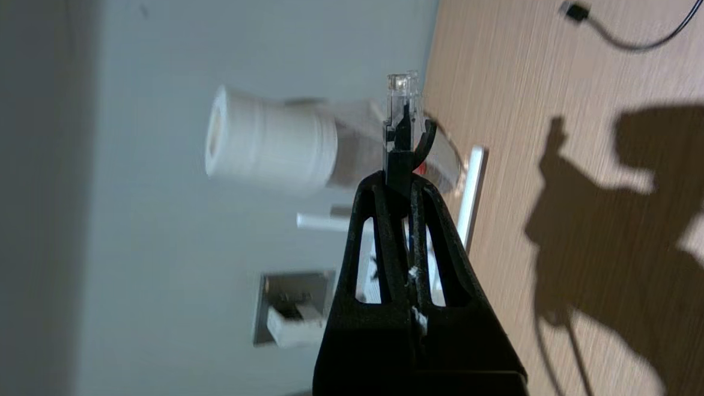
[INFO] est. distance the surface at (660,62) to the surface at (0,225) (cm): 54.3
[INFO] the surface at (116,386) vs the surface at (9,174) depth delta (cm): 7.3
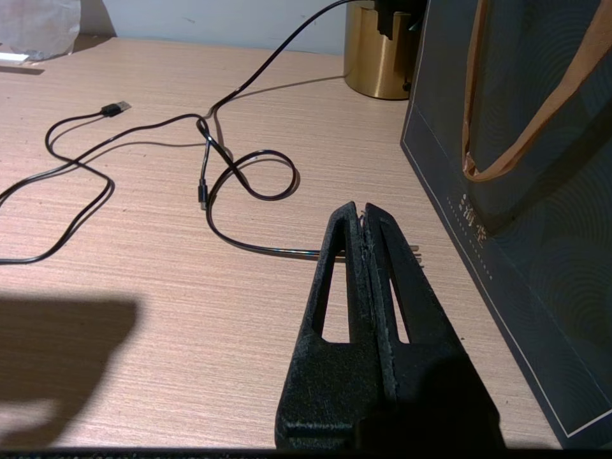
[INFO] est. distance the surface at (519,431) to the surface at (514,335) (cm): 6.2
[INFO] the surface at (75,249) vs the surface at (25,366) depth delta (cm): 6.7
